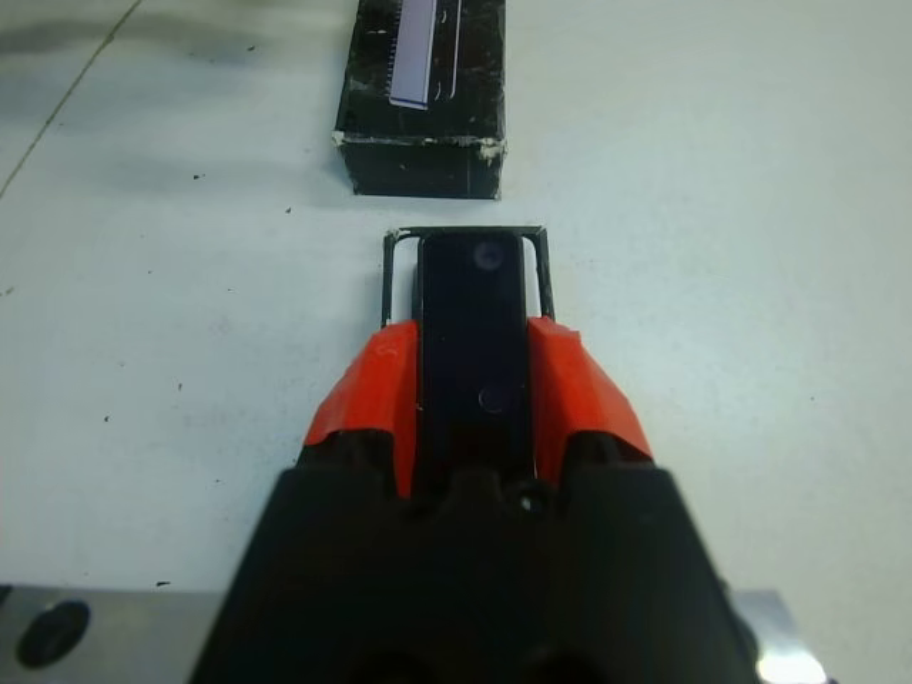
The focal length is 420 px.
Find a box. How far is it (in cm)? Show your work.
Location: (419, 124)
Edge pixels: (341, 99), (503, 99)
Size in the image = 503 - 341 = 162 px
Physical size: about 5.6 cm
Depth = focal length * physical size / size in the image = 420 * 5.6 / 162 = 14.5 cm
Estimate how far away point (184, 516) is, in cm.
12.3
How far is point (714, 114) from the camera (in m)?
0.185
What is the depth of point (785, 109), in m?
0.189
